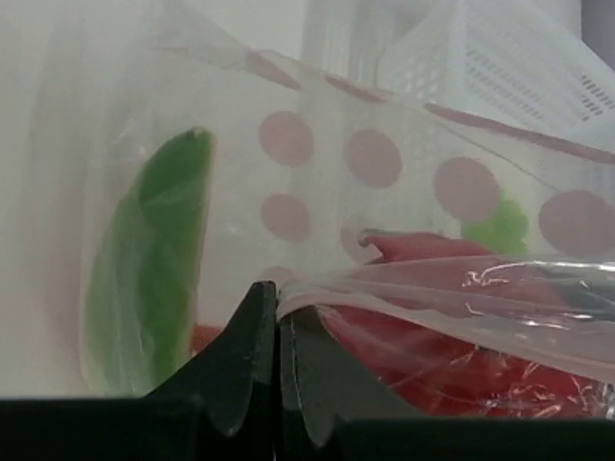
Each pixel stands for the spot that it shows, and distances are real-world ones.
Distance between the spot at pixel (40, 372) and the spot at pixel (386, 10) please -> Just about 15.5 in.
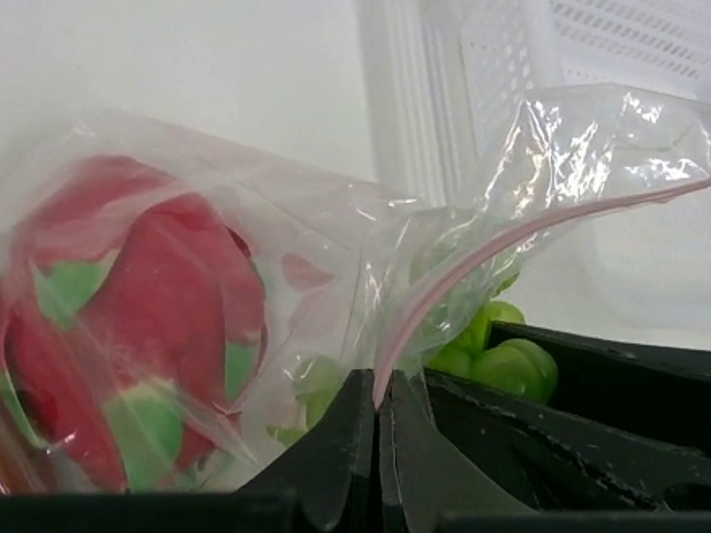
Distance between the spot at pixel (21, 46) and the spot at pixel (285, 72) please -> Just about 5.2 in.
